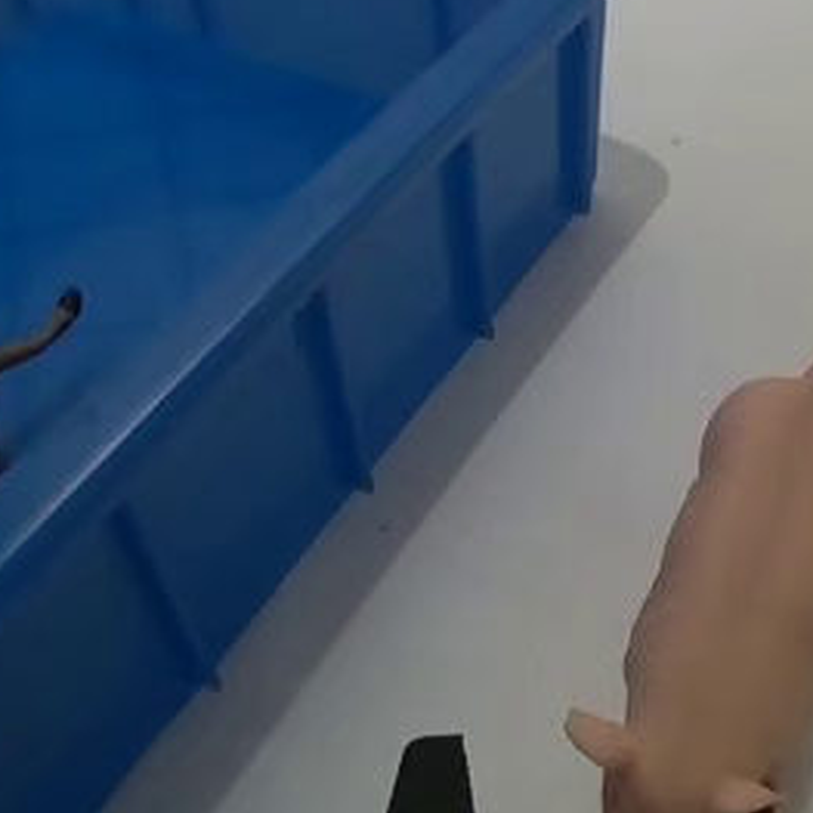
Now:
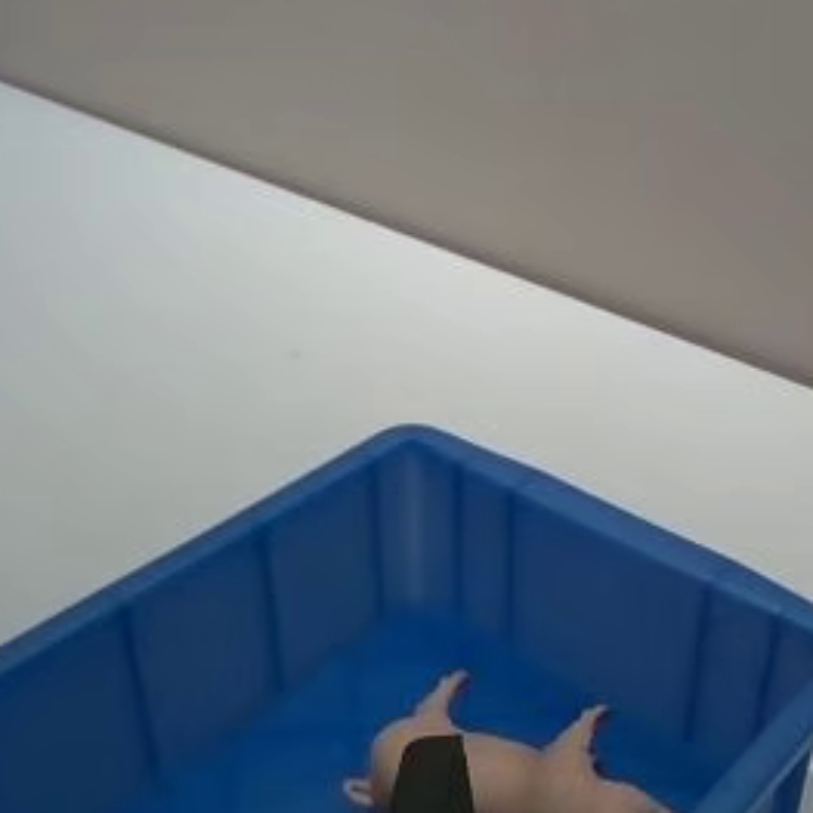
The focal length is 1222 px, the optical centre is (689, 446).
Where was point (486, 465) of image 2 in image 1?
out of view
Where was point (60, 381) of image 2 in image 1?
out of view
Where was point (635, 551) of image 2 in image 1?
out of view
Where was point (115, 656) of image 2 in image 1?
out of view
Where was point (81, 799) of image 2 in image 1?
out of view
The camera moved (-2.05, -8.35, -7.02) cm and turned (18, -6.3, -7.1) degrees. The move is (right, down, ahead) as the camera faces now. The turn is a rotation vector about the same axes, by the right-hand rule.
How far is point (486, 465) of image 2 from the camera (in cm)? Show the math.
Same point in image 1: out of view, so can't triangulate
Depth by eye ≈ 39.3 cm
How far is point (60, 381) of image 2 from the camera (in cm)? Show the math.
Same point in image 1: out of view, so can't triangulate
Depth by eye ≈ 54.5 cm
